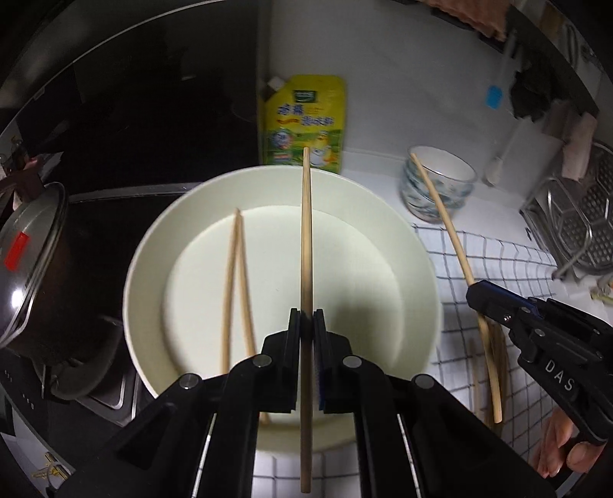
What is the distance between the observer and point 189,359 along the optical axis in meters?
0.190

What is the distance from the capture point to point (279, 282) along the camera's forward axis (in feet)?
0.807

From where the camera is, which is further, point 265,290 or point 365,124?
point 365,124

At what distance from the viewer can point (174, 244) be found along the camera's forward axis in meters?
0.238

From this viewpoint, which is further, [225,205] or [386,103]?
[386,103]

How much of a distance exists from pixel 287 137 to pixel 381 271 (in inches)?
9.78

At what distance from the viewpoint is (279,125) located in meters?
0.324

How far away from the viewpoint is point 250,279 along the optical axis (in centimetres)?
24.4

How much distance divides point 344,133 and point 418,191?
16.2 centimetres

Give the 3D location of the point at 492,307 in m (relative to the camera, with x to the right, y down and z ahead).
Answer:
(0.120, 0.032, 0.113)

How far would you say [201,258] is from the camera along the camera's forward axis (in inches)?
9.96

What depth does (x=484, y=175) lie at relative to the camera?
1.279ft

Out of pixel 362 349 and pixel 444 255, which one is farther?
pixel 444 255

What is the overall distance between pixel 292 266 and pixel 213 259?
9.1 cm

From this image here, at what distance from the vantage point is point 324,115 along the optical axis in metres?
0.320

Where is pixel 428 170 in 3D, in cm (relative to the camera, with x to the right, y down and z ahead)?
(16.5, -11.7, 27.2)

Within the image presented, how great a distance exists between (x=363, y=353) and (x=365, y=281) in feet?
0.268

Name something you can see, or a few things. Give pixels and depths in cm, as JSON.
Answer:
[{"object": "yellow pouch", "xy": [303, 119], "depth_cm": 32.2}, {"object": "round cream bowl", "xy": [418, 268], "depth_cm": 22.2}]
